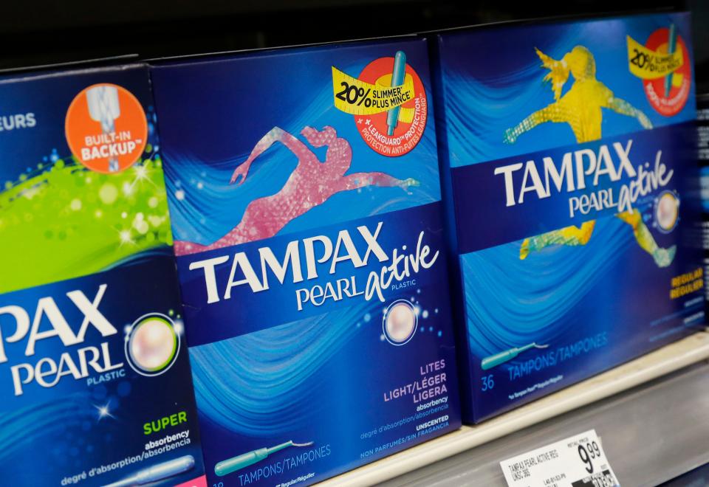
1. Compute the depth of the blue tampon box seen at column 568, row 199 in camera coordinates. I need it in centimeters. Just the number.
55.1
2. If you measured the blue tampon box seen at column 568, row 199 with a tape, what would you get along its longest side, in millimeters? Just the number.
170
